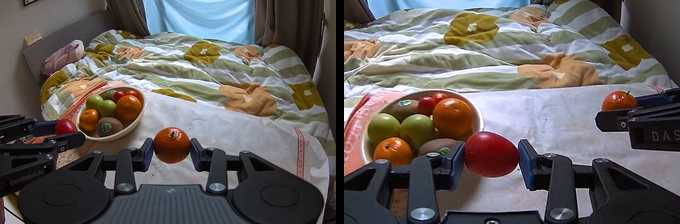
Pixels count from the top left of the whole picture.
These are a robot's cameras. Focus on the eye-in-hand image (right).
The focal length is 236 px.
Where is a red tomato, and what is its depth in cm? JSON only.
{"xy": [492, 153], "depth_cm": 13.3}
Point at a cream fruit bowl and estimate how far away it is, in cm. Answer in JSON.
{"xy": [478, 116], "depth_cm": 35.9}
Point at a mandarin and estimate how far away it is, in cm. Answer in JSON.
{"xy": [620, 100], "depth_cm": 18.9}
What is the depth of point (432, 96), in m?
0.395
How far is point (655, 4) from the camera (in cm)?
96.0
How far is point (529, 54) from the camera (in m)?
0.879
